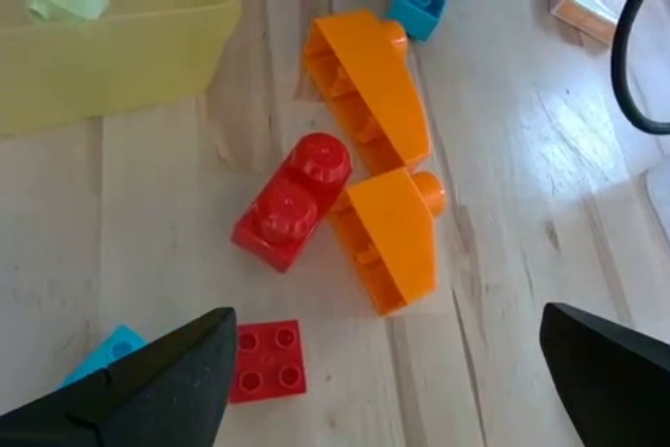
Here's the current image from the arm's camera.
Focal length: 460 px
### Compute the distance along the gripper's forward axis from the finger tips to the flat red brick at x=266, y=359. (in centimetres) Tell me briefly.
Roughly 7.0 cm.

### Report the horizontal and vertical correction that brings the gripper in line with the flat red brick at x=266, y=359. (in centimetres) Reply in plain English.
4.9 cm to the left and 5.4 cm down in the tool frame.

